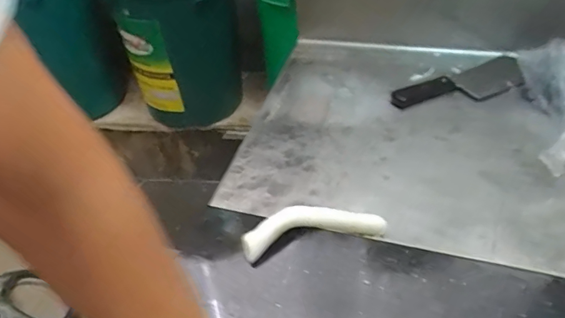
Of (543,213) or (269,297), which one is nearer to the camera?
(269,297)

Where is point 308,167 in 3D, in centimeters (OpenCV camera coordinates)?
(3.8, 1.2, 68.2)

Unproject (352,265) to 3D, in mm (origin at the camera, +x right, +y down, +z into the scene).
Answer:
(79, 120, 528)

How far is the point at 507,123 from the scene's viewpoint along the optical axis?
0.772 meters

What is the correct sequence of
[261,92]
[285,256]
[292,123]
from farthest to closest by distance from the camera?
[261,92] > [292,123] > [285,256]

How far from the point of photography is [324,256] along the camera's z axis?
541mm

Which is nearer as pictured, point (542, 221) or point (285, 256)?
point (285, 256)

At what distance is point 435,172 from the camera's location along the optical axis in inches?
26.32

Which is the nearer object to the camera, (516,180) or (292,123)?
(516,180)

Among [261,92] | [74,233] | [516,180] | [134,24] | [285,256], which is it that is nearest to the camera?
[74,233]

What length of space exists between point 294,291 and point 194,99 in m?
1.277

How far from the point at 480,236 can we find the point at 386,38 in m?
0.544

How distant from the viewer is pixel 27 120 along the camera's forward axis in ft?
0.731

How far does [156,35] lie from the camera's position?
4.927ft

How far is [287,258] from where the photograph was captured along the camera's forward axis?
21.25 inches

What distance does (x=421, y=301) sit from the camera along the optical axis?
0.493m

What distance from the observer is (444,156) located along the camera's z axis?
69.1cm

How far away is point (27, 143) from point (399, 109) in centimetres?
65.5

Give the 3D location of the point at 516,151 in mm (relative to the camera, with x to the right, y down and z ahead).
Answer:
(346, -12, 692)

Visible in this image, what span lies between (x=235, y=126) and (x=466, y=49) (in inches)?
34.76

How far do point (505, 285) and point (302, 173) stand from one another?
0.971 feet

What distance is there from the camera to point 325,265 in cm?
53.1

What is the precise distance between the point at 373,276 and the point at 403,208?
138 mm
